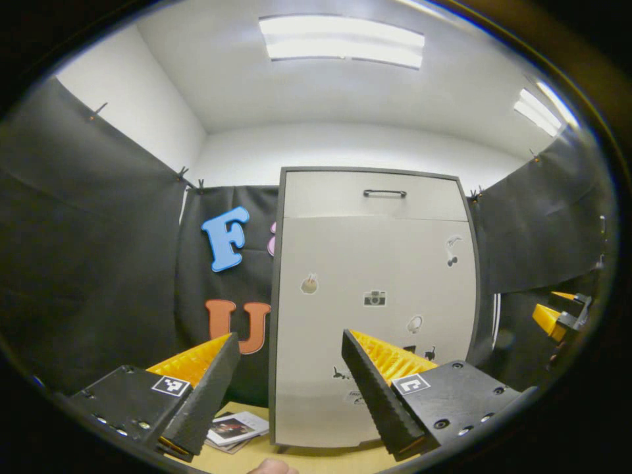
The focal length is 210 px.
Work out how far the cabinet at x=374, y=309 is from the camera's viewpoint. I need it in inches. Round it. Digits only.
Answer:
16
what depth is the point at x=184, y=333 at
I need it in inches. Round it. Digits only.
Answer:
30
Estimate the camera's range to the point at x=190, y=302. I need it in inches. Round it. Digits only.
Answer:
32
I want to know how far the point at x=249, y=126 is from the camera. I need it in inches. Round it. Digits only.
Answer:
82
